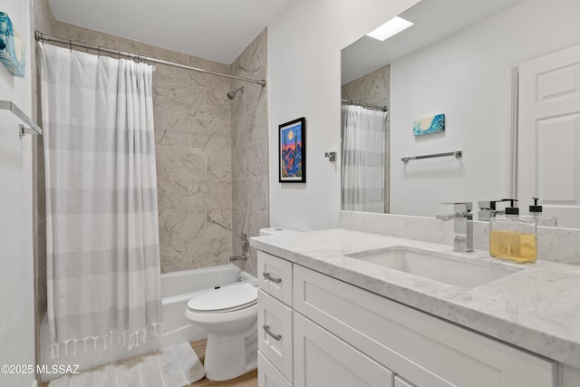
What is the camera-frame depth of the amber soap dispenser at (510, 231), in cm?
84.9
